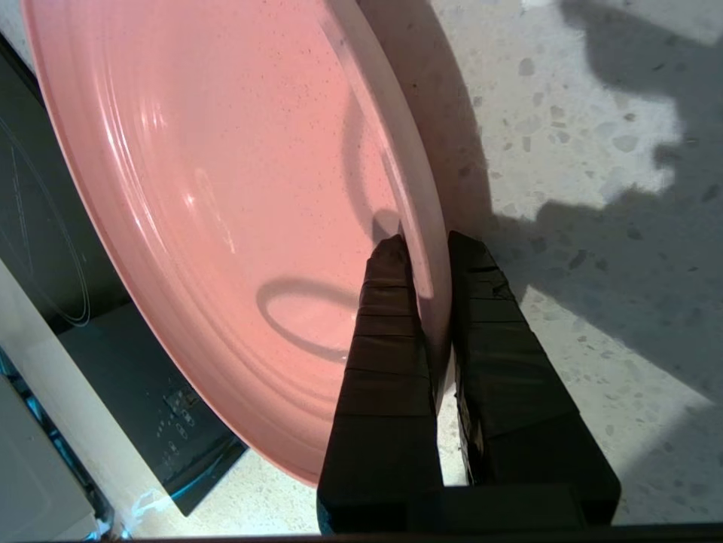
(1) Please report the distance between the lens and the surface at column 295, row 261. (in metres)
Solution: 0.210 m
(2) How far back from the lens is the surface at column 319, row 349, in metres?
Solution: 0.218 m
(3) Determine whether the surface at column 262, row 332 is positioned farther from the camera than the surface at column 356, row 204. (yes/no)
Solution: Yes
